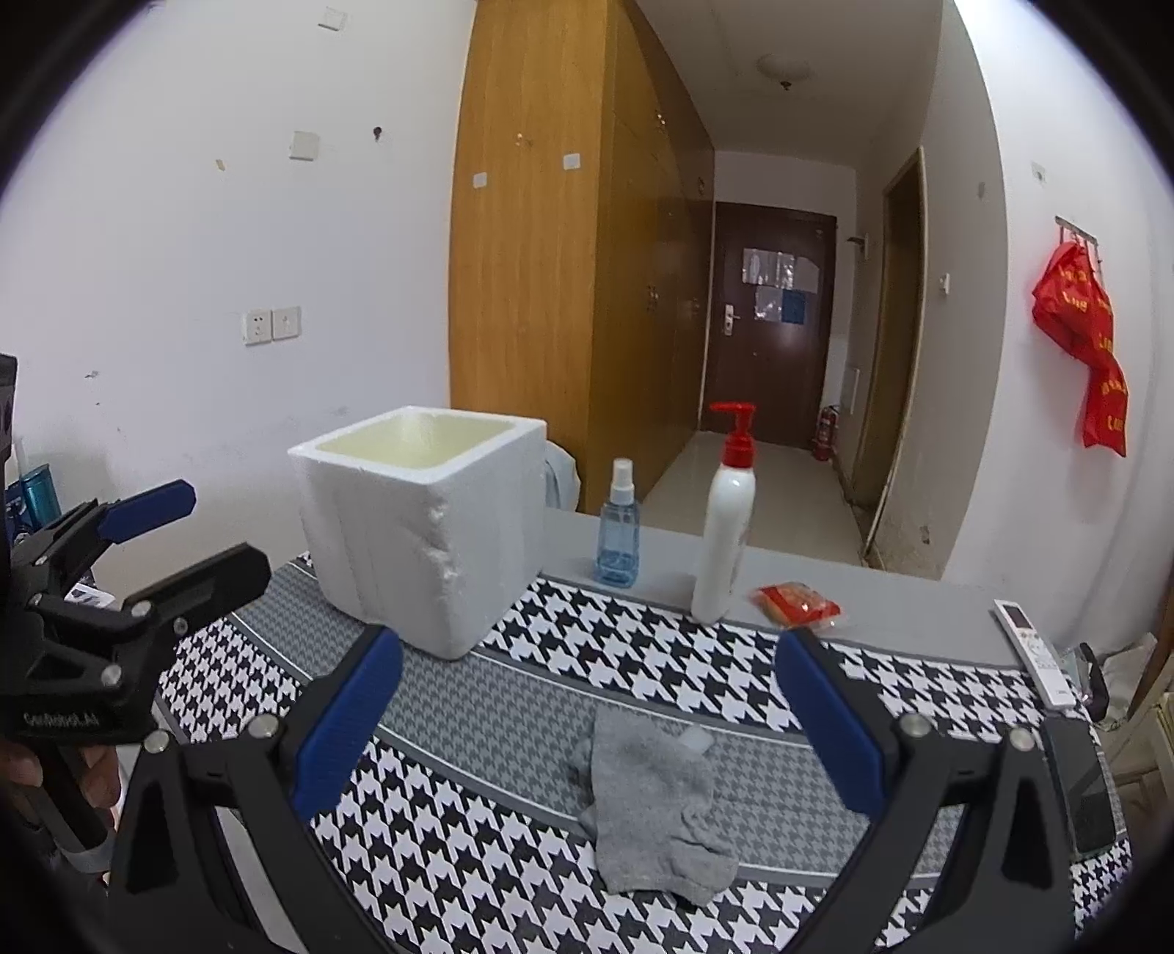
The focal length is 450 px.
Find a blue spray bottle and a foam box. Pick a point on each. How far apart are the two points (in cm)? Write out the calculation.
Blue spray bottle: pixel (617, 558), depth ≈ 44.6 cm
Foam box: pixel (422, 505), depth ≈ 28.2 cm
Gap across the image ≈ 14.9 cm
Depth gap = 44.6 - 28.2 = 16.4 cm
Distance = sqrt(gap across the image^2 + depth gap^2) = sqrt(14.9^2 + 16.4^2) = 22.2 cm
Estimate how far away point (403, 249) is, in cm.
124.6
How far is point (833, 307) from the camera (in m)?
3.02
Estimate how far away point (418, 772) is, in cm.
24.2
